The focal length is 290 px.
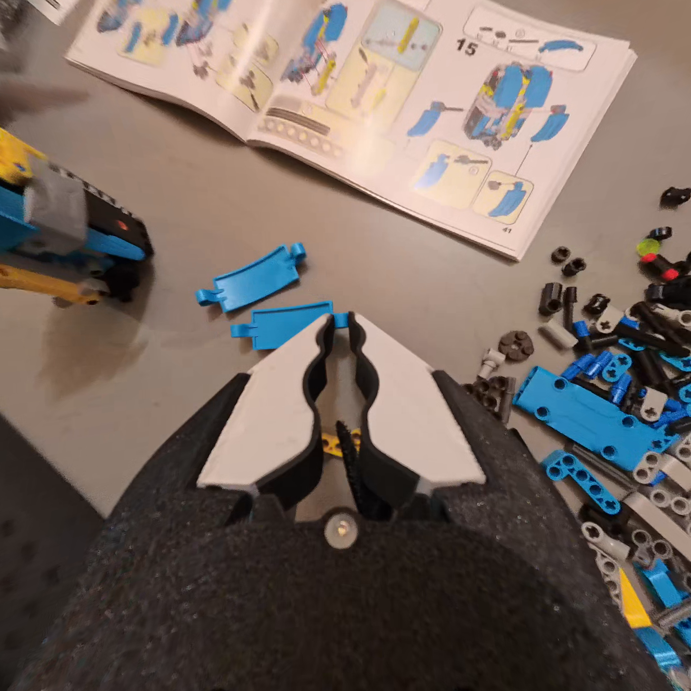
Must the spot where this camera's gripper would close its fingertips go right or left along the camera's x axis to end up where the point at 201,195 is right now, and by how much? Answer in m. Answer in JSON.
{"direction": "left", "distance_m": 0.097}

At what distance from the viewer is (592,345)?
0.142 meters

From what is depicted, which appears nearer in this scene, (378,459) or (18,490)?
(378,459)

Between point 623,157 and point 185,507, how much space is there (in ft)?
0.789

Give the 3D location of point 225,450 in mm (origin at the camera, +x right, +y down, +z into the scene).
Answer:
(-29, 25, 70)

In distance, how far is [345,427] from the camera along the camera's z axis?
0.163 meters

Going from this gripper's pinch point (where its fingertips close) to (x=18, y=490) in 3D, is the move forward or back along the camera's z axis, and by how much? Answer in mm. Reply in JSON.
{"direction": "forward", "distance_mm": 29}

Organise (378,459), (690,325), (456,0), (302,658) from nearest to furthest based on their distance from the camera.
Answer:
1. (302,658)
2. (378,459)
3. (690,325)
4. (456,0)

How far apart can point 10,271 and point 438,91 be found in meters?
0.239

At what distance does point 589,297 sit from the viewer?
0.149 metres

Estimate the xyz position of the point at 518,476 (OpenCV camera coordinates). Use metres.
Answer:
(0.038, 0.029, 0.064)

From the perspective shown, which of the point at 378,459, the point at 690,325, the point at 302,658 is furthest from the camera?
the point at 690,325

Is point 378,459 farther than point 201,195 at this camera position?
No

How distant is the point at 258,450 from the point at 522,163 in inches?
7.60

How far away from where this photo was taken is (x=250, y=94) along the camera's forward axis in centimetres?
18.6

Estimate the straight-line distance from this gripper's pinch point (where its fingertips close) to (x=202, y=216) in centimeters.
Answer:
12.7

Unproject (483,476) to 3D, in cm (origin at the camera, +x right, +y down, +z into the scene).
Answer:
(3.1, 2.9, 6.4)

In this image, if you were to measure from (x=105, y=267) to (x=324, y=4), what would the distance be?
0.213m

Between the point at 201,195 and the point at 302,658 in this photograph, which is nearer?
the point at 302,658

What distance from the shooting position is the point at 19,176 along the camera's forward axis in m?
0.124

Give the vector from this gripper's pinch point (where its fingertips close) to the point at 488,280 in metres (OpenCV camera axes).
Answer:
(0.080, -0.021, 0.007)

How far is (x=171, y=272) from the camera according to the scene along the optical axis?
0.642 ft

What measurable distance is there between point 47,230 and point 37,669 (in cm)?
16.5

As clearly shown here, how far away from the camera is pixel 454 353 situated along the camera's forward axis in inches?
6.27

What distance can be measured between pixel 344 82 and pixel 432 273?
12.5 centimetres

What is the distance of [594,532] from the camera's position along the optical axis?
13.5cm

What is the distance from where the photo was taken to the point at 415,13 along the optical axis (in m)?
0.168
